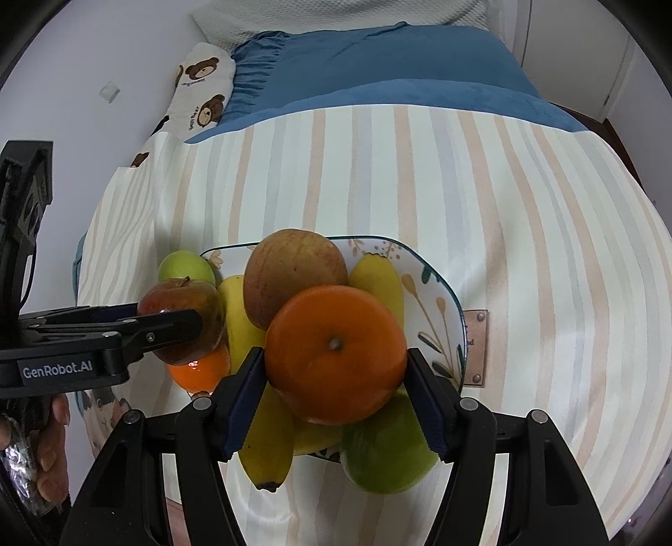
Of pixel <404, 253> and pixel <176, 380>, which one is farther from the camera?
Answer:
Pixel <176, 380>, I'd say.
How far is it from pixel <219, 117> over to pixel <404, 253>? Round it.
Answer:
Around 39 inches.
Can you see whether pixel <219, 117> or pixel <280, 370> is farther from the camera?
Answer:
pixel <219, 117>
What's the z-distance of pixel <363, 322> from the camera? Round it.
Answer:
Estimated at 4 inches.
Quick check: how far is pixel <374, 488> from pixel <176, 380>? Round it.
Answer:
It's about 7 inches.
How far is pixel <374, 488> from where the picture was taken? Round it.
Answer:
I'd estimate 4 inches.
